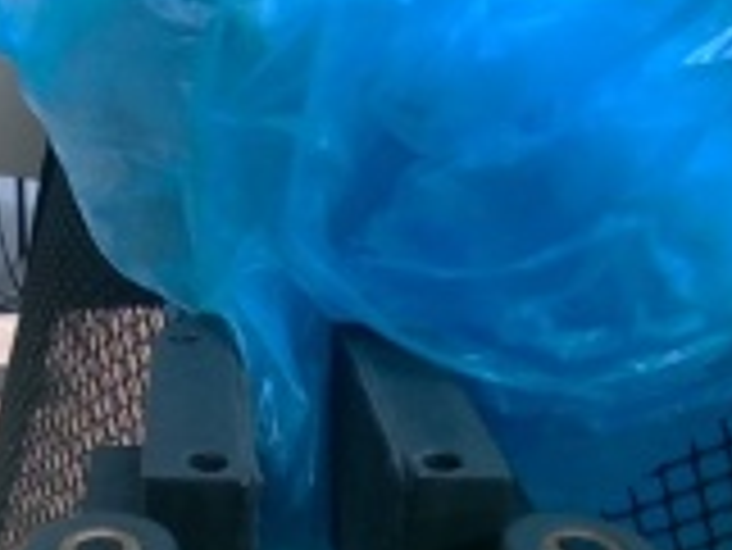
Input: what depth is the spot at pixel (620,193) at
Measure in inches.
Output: 3.8
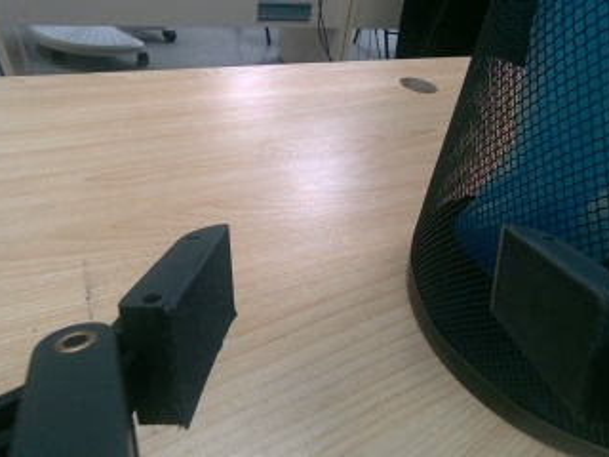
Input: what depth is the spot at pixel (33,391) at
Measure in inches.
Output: 2.2
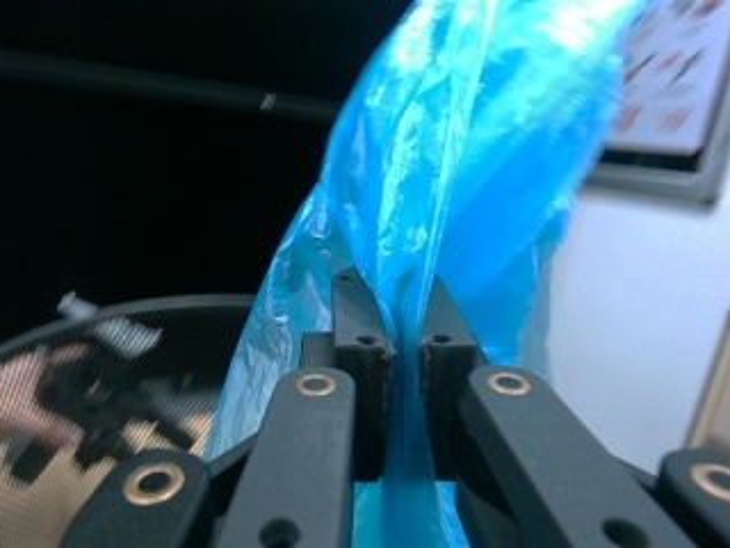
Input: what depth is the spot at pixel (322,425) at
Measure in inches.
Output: 2.4
